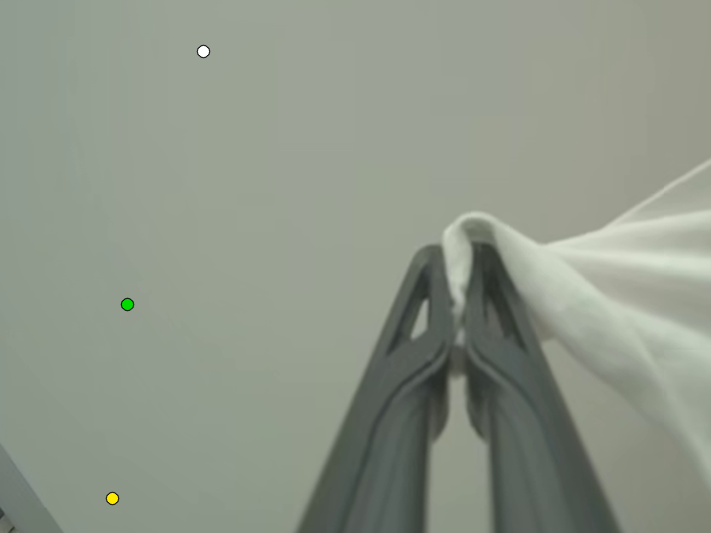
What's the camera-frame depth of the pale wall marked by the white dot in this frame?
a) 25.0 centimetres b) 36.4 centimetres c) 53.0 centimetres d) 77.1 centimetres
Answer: b
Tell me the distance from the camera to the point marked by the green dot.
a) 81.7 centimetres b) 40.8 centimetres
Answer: b
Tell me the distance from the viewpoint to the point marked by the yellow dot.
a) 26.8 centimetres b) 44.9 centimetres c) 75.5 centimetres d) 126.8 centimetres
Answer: b
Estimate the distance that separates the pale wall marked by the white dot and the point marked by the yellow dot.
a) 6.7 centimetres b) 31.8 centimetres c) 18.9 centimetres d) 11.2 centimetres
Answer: b
